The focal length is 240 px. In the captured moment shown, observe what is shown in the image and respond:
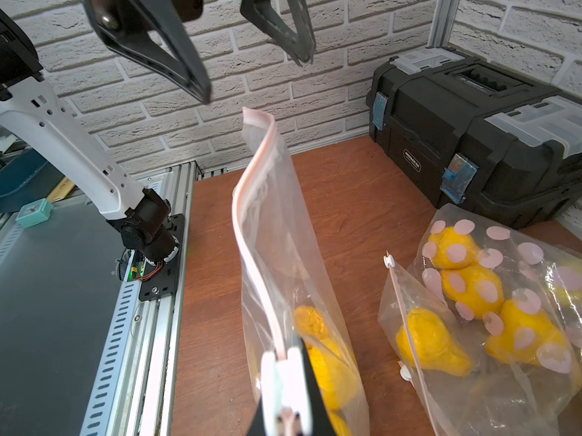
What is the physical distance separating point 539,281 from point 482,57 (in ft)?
1.623

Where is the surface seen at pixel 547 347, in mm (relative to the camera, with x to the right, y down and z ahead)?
(258, 121, 247)

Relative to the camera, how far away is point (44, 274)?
0.540 meters

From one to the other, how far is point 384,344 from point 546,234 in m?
0.349

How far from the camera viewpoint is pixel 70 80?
1.796ft

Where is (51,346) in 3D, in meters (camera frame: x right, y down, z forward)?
(-0.424, 0.212, 0.437)

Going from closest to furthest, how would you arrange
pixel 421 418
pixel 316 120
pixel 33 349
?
pixel 421 418
pixel 33 349
pixel 316 120

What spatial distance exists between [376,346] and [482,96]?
41.2 cm

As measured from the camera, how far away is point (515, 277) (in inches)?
11.59

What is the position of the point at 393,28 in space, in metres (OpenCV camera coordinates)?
(0.257, -0.441, 0.602)

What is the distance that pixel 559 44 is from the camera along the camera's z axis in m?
0.403

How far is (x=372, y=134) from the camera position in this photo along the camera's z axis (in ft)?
2.150

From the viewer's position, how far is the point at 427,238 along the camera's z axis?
0.397m

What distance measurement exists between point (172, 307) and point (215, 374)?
0.150 m

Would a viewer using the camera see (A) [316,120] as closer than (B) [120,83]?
No

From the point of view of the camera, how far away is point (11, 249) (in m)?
0.604

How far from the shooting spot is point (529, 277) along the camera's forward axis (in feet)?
0.950

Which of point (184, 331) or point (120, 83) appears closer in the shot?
point (184, 331)

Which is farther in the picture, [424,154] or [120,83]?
[120,83]

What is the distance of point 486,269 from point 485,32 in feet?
1.674

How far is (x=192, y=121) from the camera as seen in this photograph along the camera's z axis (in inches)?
26.00

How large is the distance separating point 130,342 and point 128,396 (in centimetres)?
7.8

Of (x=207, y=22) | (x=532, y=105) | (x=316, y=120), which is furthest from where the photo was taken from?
(x=316, y=120)
